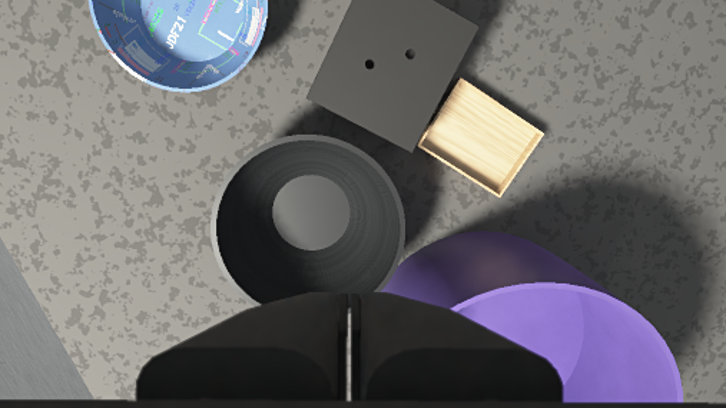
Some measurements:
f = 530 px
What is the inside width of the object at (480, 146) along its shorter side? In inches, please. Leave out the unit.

2.1

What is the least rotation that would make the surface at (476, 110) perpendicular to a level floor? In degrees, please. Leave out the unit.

90

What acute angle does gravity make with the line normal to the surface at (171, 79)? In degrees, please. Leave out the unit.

65

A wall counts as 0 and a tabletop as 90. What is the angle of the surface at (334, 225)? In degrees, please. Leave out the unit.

90

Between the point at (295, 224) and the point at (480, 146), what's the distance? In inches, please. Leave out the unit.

6.1

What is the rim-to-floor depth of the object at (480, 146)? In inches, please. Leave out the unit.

0.4

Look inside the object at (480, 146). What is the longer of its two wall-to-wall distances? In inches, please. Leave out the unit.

2.9

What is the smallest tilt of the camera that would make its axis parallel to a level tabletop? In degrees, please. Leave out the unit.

77

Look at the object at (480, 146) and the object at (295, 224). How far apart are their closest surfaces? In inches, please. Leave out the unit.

1.7

